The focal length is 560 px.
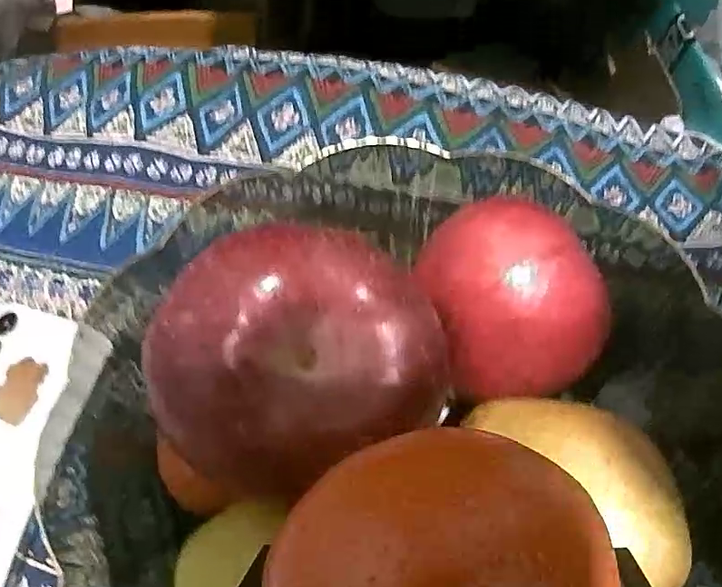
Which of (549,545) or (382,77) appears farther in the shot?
(382,77)

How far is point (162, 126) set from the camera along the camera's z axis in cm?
28.5

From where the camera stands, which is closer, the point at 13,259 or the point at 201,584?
the point at 201,584

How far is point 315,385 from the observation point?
117mm

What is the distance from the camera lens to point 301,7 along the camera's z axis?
26.71 inches

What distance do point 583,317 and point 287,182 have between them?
124 mm

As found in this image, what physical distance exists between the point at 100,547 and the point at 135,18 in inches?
28.47

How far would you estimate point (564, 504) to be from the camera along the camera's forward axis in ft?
0.26

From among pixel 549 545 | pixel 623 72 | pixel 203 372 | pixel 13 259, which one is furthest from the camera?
pixel 623 72

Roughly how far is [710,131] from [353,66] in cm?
31.5

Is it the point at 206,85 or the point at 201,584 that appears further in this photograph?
the point at 206,85

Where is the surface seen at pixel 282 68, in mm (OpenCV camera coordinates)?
(-47, -130, 300)

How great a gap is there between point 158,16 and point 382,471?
2.497 ft

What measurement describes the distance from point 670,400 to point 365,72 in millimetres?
232

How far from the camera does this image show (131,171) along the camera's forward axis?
27.5cm

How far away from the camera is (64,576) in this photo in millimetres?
129

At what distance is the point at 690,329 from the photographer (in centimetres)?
18.3

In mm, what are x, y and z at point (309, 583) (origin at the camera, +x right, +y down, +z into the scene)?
(-9, 42, 73)

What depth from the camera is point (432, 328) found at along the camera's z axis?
136 millimetres

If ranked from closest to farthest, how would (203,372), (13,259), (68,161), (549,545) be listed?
(549,545) → (203,372) → (13,259) → (68,161)

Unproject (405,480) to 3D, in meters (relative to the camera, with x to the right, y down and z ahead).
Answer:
(0.007, 0.028, 0.080)

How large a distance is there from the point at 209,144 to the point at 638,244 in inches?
8.41

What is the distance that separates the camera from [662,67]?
0.46m
